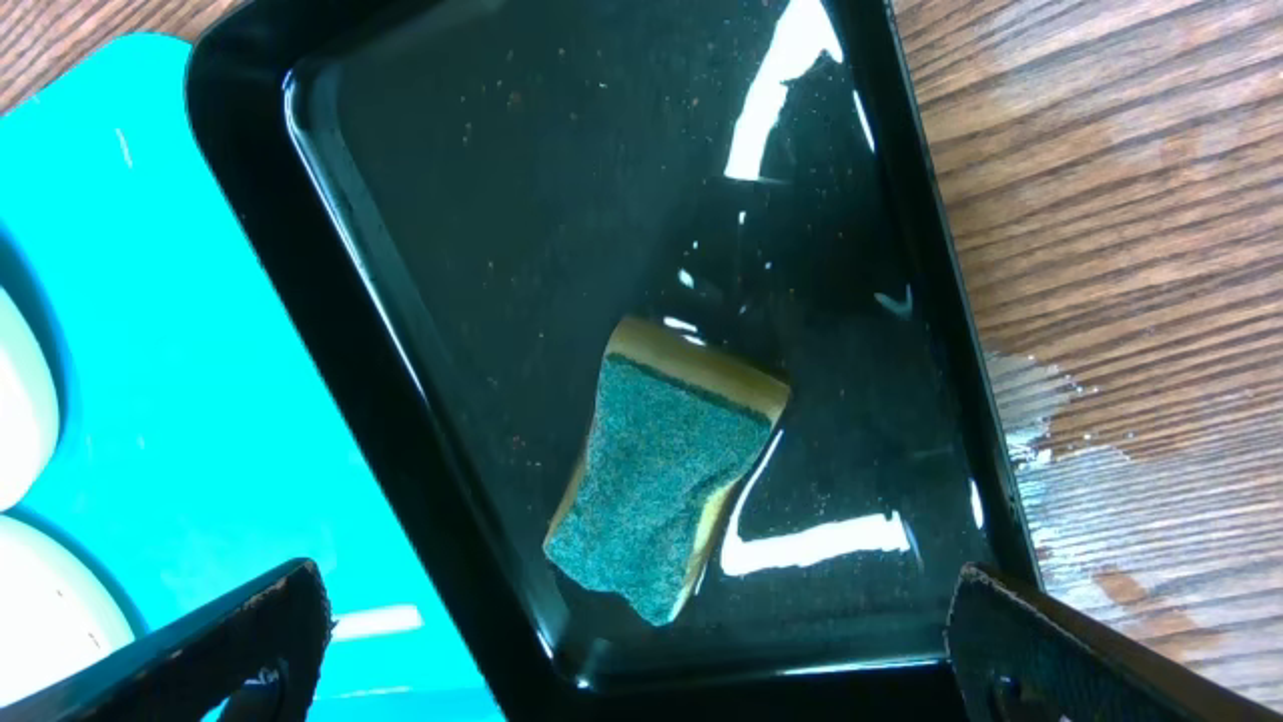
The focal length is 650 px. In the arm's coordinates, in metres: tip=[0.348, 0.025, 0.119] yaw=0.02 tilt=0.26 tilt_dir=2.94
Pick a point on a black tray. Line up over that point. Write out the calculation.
Black tray: pixel (464, 223)
Going straight down, the gripper lands at: (736, 331)
Offset right in the picture ≈ -0.092 m
Offset up in the picture ≈ 0.030 m
Picture right, in the arm's axes = (cos(yaw), sin(yaw)) = (cos(0.02), sin(0.02)) = (1.000, 0.020)
Picture up, in the arm's axes = (-sin(yaw), cos(yaw)) = (-0.020, 1.000)
Move = offset right × picture right + offset up × picture up = -0.092 × (1.000, 0.020) + 0.030 × (-0.020, 1.000) = (-0.093, 0.028) m
New position = tip + move = (0.348, 0.025) + (-0.093, 0.028) = (0.255, 0.053) m
Distance to move = √((-0.093)² + 0.028²) = 0.097 m
Lined up before moving (within 0.02 m)? 0.097 ≥ 0.02, so no
